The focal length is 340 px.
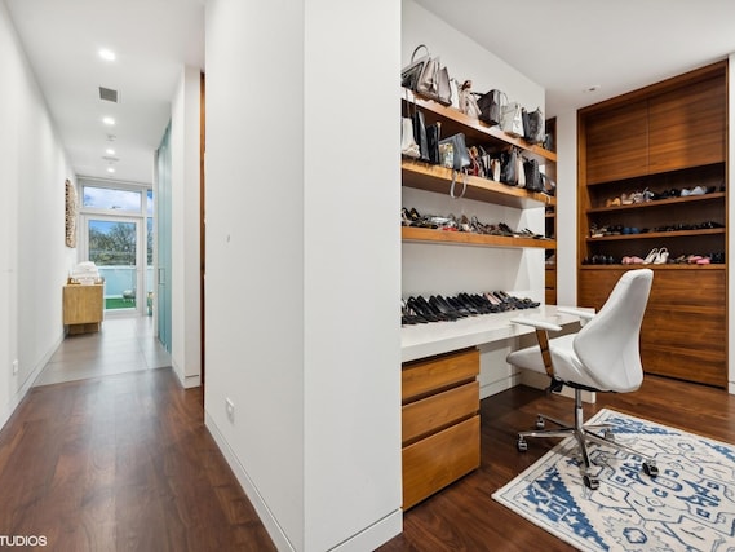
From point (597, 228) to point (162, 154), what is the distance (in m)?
6.00

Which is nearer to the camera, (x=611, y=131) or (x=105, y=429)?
(x=105, y=429)

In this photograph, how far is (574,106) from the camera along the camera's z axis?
427cm

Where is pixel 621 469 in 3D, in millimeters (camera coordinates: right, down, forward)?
(1405, 1075, 1957)

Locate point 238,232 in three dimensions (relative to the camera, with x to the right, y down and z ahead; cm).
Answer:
(-69, -23, 179)

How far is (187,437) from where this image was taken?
2.23 m

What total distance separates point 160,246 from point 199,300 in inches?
83.2

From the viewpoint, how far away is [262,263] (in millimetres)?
1487

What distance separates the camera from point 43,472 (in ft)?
5.88

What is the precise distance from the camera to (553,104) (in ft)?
13.8

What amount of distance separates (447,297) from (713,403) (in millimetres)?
2468

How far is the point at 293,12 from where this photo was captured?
4.00ft

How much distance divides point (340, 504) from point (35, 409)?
286 cm

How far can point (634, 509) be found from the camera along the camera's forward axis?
64.2 inches

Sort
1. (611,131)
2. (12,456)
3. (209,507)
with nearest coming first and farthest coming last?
(209,507) < (12,456) < (611,131)

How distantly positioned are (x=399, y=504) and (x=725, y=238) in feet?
13.5

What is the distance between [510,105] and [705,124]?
2.39 meters

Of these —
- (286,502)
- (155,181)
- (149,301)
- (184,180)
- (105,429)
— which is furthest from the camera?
(149,301)

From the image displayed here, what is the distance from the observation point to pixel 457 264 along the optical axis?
2868mm

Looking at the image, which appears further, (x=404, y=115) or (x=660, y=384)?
(x=660, y=384)

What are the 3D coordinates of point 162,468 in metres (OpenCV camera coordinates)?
(-1.16, 1.08, 1.87)

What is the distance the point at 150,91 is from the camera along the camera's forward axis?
3.59m

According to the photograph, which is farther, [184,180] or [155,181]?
[155,181]
